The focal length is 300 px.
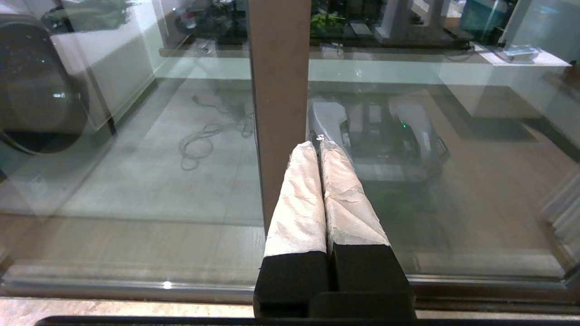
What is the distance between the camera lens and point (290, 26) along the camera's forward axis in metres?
0.184

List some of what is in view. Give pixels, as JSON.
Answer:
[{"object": "brown stile", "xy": [278, 91]}, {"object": "floor track", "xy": [136, 285]}]

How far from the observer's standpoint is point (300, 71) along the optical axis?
0.205m
